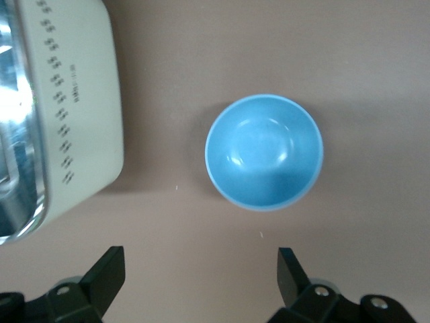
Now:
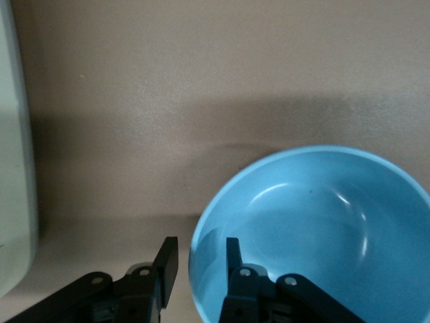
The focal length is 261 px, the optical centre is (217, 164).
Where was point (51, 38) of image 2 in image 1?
[130, 52]
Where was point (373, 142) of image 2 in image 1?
[295, 99]
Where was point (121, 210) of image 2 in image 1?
[166, 141]
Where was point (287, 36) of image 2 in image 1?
[248, 46]
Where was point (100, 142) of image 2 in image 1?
[154, 105]
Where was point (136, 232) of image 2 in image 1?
[174, 153]
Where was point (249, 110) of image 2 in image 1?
[231, 84]
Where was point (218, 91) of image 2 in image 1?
[214, 75]
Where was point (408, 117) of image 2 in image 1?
[312, 85]
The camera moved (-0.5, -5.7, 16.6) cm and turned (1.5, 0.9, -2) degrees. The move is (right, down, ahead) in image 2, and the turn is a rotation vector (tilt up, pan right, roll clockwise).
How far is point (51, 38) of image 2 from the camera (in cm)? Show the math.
Match in image 1: (130, 52)
Lens distortion: small
With the camera's turn undone = (130, 52) rotated by (-1.5, -0.9, 2) degrees = (130, 56)
Parallax in x = 130 - 51 = 79 px
Pixels from centre = 130 - 217 = -87 px
Depth = (focal length * move right - pixels from centre * move ahead) / parallax = (261 * (-0.5) - (-87) * 16.6) / 79 = (-130.5 - (-1444.2)) / 79 = 1313.7 / 79 = 16.6 cm
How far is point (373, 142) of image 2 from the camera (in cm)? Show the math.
Match in image 1: (295, 99)
Lens distortion: small
With the camera's turn undone = (295, 99) rotated by (-1.5, -0.9, 2) degrees = (292, 109)
Parallax in x = 292 - 373 = -81 px
Pixels from centre = 292 - 217 = 75 px
Depth = (focal length * move right - pixels from centre * move ahead) / parallax = (261 * (-0.5) - 75 * 16.6) / (-81) = (-130.5 - 1245) / (-81) = -1375.5 / (-81) = 17.0 cm
